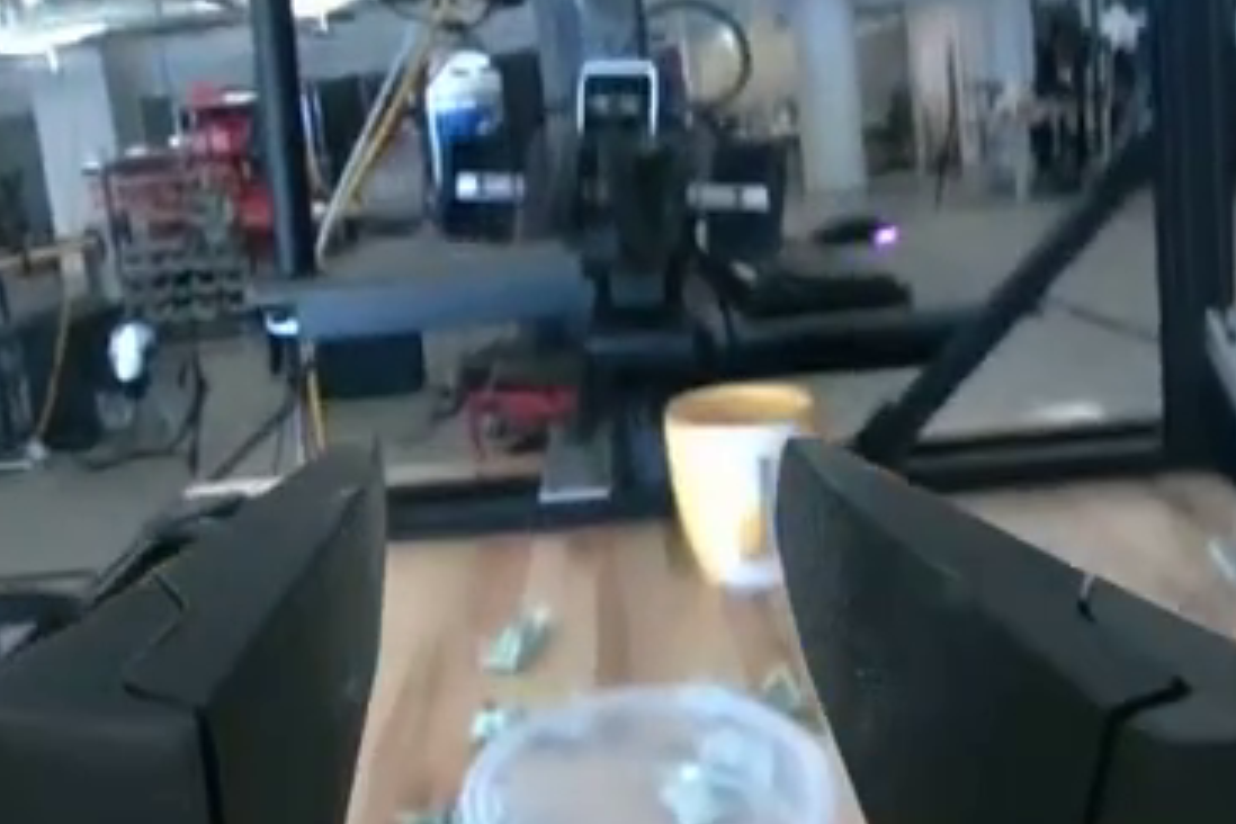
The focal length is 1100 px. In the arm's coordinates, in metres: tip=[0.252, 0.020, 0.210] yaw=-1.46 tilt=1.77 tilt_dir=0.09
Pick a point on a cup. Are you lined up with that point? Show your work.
Cup: at (643, 791)
Where the gripper would land if lowered vertically: below the picture
Gap right in the picture ≈ 0.021 m
Gap up in the picture ≈ 0.223 m
Picture right, in the arm's axes = (cos(yaw), sin(yaw)) = (cos(-1.46), sin(-1.46)) = (0.111, -0.994)
Picture up, in the arm's axes = (-sin(yaw), cos(yaw)) = (0.994, 0.111)
Move = gap right × picture right + gap up × picture up = 0.021 × (0.111, -0.994) + 0.223 × (0.994, 0.111) = (0.224, 0.004) m
Target = tip + move = (0.252, 0.020) + (0.224, 0.004) = (0.476, 0.024) m
Length of the move = √(0.224² + 0.004²) = 0.224 m
Lined up (within 0.02 m)? 0.224 ≥ 0.02, so no
